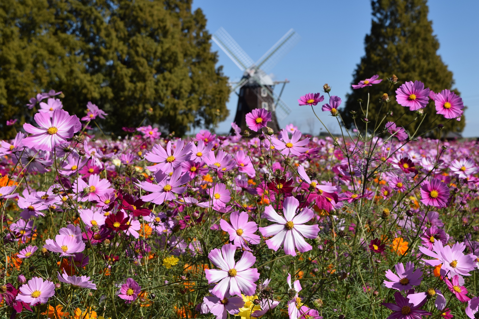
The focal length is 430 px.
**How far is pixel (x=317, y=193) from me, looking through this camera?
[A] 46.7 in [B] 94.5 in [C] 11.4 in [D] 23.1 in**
D

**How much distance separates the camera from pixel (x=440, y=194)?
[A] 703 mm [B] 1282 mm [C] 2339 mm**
A

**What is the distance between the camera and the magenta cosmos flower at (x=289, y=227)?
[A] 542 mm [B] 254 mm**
A

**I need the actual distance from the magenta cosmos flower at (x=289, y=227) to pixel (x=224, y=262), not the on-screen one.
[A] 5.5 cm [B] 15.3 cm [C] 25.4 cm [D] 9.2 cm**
D

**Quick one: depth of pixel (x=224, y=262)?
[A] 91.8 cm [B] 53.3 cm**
B

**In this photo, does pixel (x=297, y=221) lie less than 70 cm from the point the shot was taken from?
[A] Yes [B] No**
A

